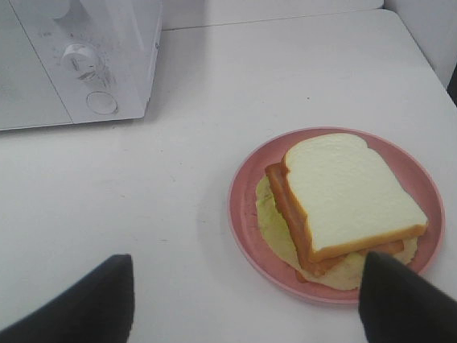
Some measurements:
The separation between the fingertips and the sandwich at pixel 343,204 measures 10.4in.
